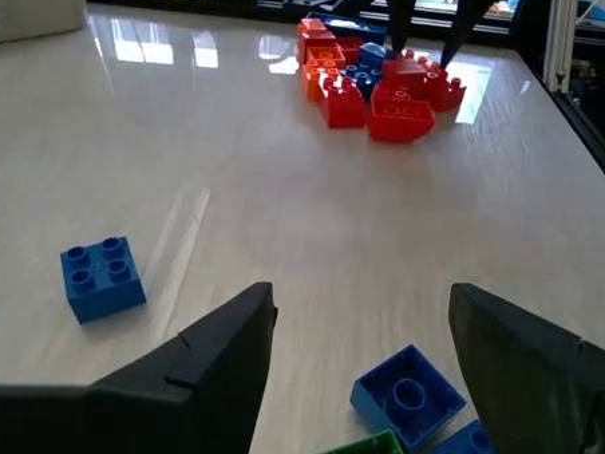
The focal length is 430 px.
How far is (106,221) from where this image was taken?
0.850 feet

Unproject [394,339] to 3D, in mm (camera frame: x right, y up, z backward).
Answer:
(45, -56, -213)

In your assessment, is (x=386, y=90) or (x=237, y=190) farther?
(x=386, y=90)

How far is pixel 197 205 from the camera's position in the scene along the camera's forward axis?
0.275 m

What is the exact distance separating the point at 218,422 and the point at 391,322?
16.2 centimetres

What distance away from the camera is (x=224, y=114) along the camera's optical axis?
359 mm

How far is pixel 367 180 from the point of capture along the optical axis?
0.307 meters

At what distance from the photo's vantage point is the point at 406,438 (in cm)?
15.9

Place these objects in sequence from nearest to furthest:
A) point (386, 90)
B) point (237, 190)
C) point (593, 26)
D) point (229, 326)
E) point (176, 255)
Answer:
point (229, 326) < point (176, 255) < point (237, 190) < point (386, 90) < point (593, 26)

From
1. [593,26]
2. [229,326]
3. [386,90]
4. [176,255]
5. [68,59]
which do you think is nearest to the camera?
[229,326]

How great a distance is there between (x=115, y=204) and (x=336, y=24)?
1.005ft

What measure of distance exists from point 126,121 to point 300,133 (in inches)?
5.39

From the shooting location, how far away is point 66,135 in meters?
0.320

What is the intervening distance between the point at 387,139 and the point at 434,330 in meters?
0.177

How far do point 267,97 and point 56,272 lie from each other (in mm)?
232

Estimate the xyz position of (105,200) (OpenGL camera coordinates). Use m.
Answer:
(-0.123, 0.017, -0.273)

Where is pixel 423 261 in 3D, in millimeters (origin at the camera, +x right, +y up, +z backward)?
(71, -20, -253)

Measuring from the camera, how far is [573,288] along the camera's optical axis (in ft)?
0.803

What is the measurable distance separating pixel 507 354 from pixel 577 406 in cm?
1.8

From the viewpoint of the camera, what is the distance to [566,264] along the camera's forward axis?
0.259 m

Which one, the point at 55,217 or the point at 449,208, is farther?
the point at 449,208

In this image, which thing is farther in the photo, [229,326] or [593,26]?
[593,26]

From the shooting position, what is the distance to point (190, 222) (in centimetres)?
26.3
